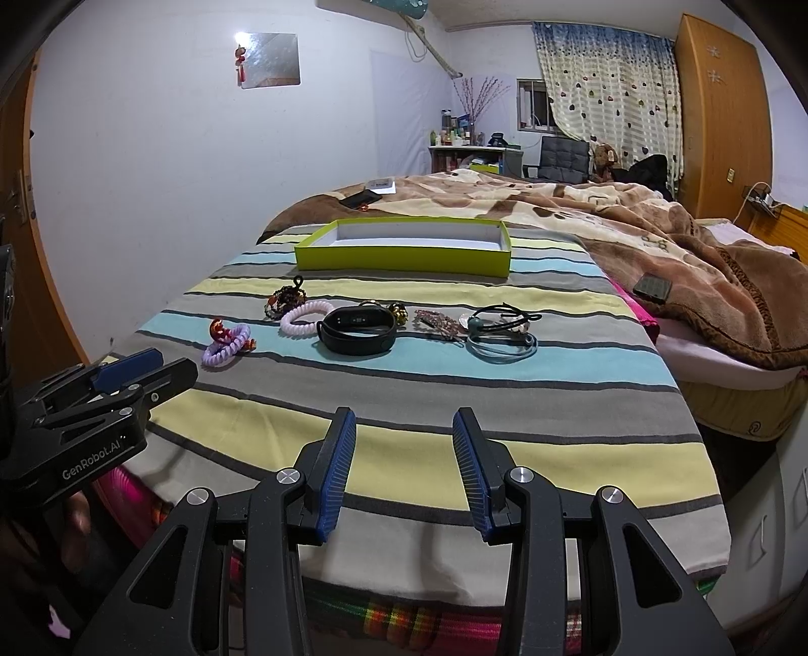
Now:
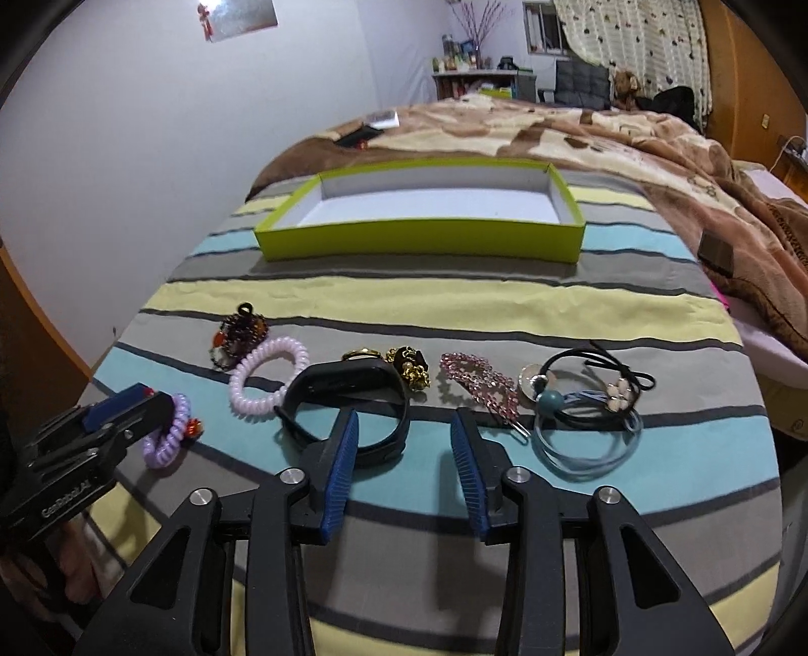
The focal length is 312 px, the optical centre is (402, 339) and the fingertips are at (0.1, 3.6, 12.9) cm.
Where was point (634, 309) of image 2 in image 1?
[541, 296]
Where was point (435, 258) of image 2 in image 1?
[415, 272]
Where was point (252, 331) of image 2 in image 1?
[296, 298]
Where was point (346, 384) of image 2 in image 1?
[359, 319]
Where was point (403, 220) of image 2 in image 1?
[397, 247]
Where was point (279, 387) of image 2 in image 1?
[315, 322]
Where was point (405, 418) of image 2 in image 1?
[393, 330]
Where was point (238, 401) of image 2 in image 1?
[288, 327]
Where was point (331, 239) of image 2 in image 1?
[347, 257]
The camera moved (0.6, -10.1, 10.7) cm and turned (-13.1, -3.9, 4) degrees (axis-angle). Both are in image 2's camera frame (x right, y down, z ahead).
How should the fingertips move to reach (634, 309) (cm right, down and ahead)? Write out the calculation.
In image 1: (541, 296)
Lens distortion: large, but it has little effect on this depth
With the camera's turn undone = (541, 296) rotated by (13.1, 3.9, -4) degrees = (571, 205)
Disparity in y = 205 - 309 = -104 px
Pixels from centre = 205 - 339 = -134 px
Depth = (focal length · move down - pixels from centre · move ahead) / disparity = (312 · (-10.1) - (-134) · 10.7) / (-104) = (-3151.2 - (-1433.8)) / (-104) = -1717.4 / (-104) = 16.5 cm
Right of the camera ≈ 15.6 cm
Down from the camera ≈ -2.0 cm
Offset = (right, down, depth) - fingertips = (15.6, -2.0, 16.5) - (0.1, 3.6, 12.9) = (15.5, -5.6, 3.6) cm
Between the fingers? no
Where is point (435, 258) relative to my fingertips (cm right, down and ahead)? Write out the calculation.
In image 1: (415, 272)
Lens distortion: small
With the camera's turn undone = (415, 272) rotated by (13.1, 3.9, -4) degrees = (431, 190)
Disparity in y = 190 - 258 = -68 px
Pixels from centre = 190 - 339 = -149 px
Depth = (focal length · move down - pixels from centre · move ahead) / disparity = (312 · (-10.1) - (-149) · 10.7) / (-68) = (-3151.2 - (-1594.3)) / (-68) = -1556.9 / (-68) = 22.9 cm
Right of the camera ≈ 2.5 cm
Down from the camera ≈ -6.2 cm
Offset = (right, down, depth) - fingertips = (2.5, -6.2, 22.9) - (0.1, 3.6, 12.9) = (2.4, -9.8, 10.0) cm
Between the fingers? no
